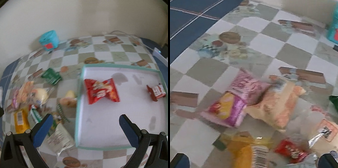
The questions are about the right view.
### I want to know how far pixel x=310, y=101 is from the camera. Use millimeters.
289 mm

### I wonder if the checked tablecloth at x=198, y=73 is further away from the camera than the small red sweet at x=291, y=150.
yes

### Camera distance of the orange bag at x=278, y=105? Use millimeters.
236 mm

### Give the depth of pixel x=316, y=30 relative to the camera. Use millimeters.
418 mm

